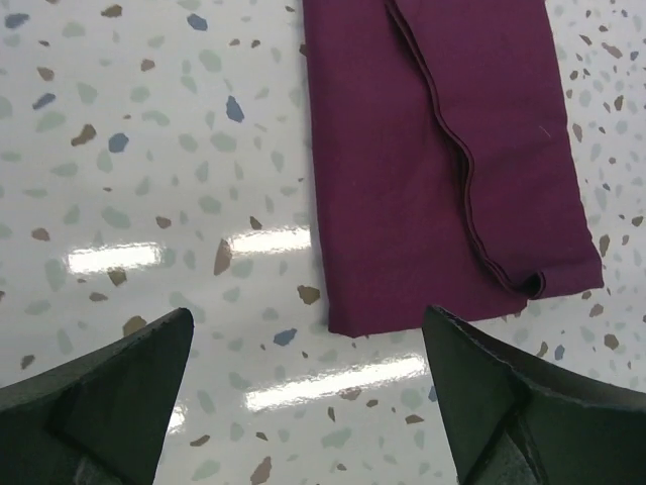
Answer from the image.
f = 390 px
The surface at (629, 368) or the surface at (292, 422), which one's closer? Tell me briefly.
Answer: The surface at (292, 422), I think.
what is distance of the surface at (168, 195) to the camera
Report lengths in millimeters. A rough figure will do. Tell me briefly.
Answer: It's about 291 millimeters away.
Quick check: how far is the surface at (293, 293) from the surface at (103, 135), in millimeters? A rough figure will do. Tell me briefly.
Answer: About 180 millimeters.
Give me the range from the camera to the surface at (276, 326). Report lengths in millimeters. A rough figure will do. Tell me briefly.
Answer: Roughly 307 millimeters from the viewpoint.
